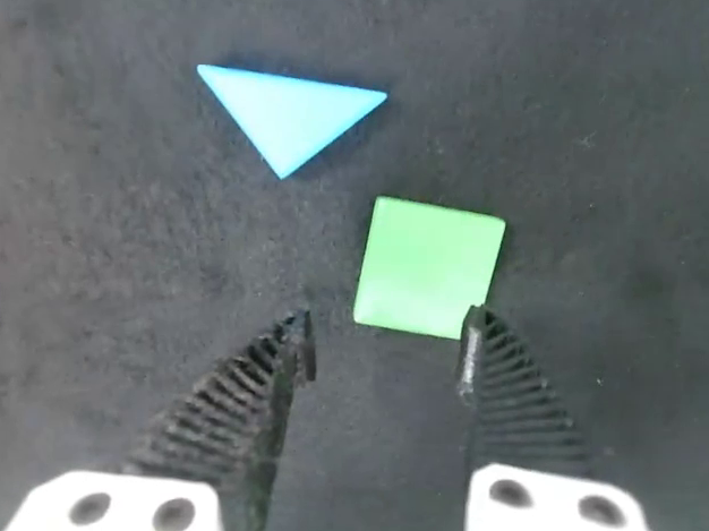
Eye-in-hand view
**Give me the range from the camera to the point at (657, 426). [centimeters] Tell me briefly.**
Measured from the camera, the point at (657, 426) is 16.8 cm away.

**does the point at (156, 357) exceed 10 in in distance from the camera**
No.

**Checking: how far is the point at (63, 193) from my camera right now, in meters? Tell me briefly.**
The point at (63, 193) has a depth from the camera of 0.139 m.

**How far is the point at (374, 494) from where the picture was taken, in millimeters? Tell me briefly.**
Seen from the camera, the point at (374, 494) lies at a depth of 170 mm.

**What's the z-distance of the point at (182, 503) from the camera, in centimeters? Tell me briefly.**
Along the camera's viewing axis, the point at (182, 503) is 7.4 cm out.

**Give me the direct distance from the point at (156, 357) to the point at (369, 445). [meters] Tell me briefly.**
The distance from the point at (156, 357) to the point at (369, 445) is 0.071 m.

